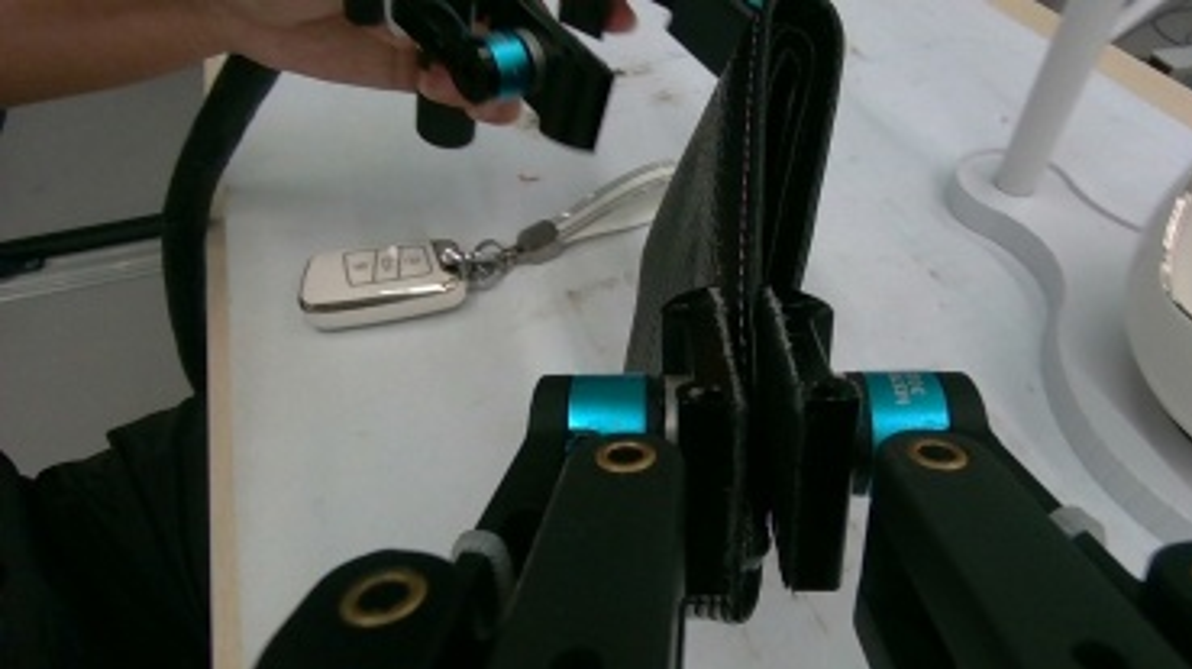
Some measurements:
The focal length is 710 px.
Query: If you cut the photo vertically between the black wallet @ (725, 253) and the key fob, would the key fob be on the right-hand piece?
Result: no
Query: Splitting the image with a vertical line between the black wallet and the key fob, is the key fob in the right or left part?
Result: left
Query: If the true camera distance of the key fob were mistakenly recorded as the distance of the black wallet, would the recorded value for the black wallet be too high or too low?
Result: too high
